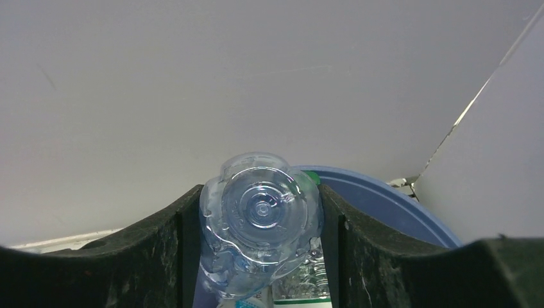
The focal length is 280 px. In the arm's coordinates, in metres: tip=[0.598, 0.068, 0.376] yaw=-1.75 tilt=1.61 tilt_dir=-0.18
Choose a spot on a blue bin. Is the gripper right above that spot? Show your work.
Blue bin: at (391, 202)
Where the gripper would land: (261, 190)
Gap right in the image ≈ 0.110 m
Gap up in the image ≈ 0.044 m, after correcting for the viewing angle (in raw pixels, the point is below the landing spot)
Image right, in the arm's axes = (cos(yaw), sin(yaw)) = (cos(-1.75), sin(-1.75)) = (-0.178, -0.984)
Image up, in the arm's axes = (-sin(yaw), cos(yaw)) = (0.984, -0.178)
Move = gap right · image right + gap up · image up = 0.110 · (-0.178, -0.984) + 0.044 · (0.984, -0.178) = (0.024, -0.116) m
Goal = tip + move = (0.598, 0.068) + (0.024, -0.116) = (0.622, -0.048) m
Distance to move = √(0.024² + (-0.116)²) = 0.118 m
Lined up (within 0.02 m)? 0.118 ≥ 0.02, so no
